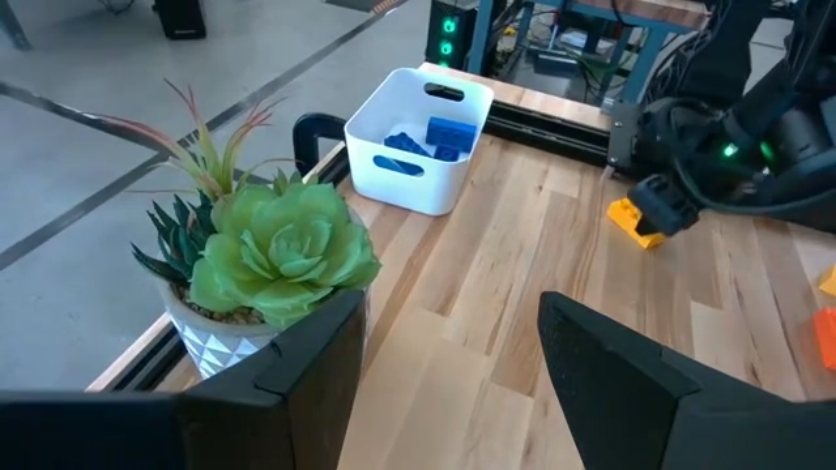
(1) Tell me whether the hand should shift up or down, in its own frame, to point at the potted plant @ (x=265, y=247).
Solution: down
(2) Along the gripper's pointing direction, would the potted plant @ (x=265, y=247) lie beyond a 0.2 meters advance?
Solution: no
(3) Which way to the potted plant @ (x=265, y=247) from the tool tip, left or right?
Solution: left
